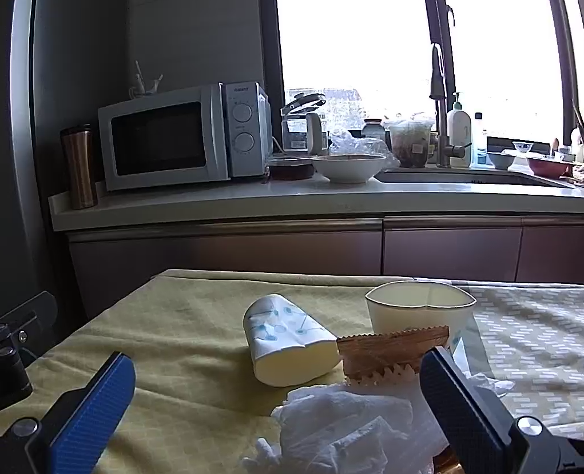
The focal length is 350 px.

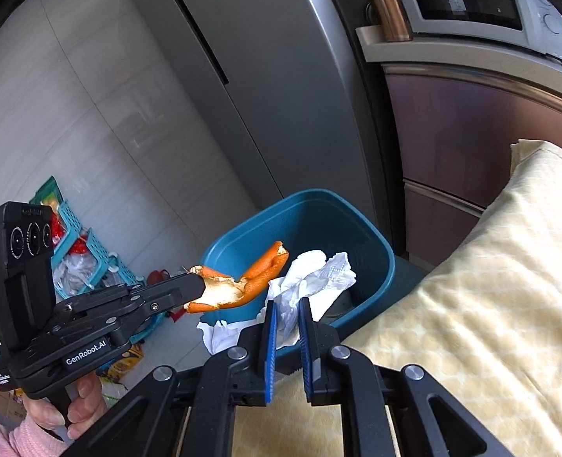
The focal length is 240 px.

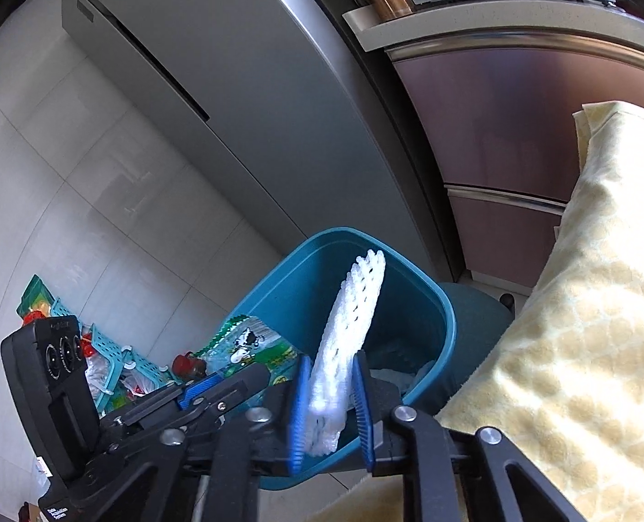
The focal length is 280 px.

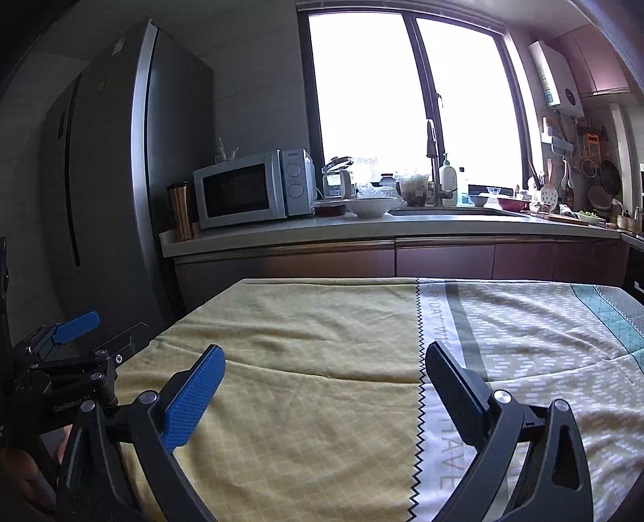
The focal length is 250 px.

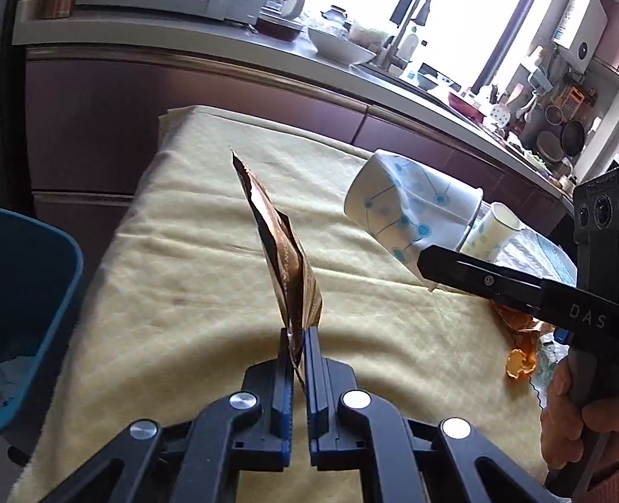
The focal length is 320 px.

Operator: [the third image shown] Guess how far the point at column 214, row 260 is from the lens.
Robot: That's 127.6 cm.
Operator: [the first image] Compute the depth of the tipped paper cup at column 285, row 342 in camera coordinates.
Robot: 26.6 cm from the camera.
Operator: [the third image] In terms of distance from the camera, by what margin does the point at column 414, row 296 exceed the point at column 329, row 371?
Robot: Just about 9.7 cm.
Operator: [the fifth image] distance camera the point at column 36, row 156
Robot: Estimated at 44.8 cm.
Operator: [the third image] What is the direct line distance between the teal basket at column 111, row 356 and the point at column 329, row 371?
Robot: Estimated: 112.3 cm.
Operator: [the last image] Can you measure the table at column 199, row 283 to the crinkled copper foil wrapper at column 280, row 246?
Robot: Looks like 10.1 cm.
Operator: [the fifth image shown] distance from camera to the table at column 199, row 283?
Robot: The camera is 19.0 cm from the table at column 199, row 283.
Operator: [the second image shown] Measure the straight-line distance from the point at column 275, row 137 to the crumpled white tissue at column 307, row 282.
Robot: The distance is about 72.1 cm.
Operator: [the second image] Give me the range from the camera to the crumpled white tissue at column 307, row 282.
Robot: I'd say 13.7 cm.
